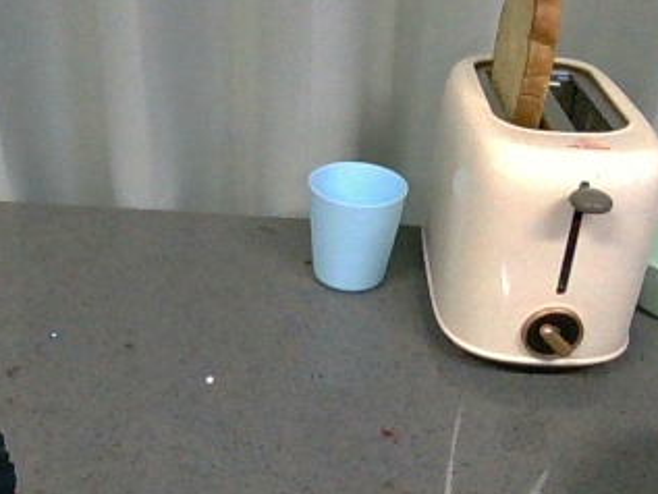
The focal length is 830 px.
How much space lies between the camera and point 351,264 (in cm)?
65.8

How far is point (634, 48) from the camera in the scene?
0.733 meters

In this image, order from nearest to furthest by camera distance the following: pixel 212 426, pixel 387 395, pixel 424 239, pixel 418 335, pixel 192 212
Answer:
pixel 212 426 → pixel 387 395 → pixel 418 335 → pixel 424 239 → pixel 192 212

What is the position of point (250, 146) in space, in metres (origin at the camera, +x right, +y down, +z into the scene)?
(-0.073, -0.092, 0.765)

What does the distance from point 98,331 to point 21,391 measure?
8.4 centimetres

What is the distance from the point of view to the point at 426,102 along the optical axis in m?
0.748

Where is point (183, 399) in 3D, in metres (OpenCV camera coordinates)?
(-0.096, 0.101, 0.538)

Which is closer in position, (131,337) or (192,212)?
(131,337)

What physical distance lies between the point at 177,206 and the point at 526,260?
37.0cm

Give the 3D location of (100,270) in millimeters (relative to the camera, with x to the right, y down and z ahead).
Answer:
(-190, 20, 678)

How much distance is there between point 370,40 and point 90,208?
0.302 metres

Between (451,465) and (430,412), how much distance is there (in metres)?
0.051

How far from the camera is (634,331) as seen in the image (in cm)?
65.2

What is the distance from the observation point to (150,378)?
1.823ft

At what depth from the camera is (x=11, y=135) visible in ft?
2.433

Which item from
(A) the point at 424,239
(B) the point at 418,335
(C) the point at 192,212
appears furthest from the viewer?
(C) the point at 192,212

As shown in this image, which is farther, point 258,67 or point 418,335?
point 258,67

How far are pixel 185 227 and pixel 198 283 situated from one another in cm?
10.3

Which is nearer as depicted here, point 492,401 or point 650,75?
point 492,401

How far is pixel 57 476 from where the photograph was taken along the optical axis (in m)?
0.467

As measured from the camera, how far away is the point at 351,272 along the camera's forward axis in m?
0.663

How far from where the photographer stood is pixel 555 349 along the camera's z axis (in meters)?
0.568

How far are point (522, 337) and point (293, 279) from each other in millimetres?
200
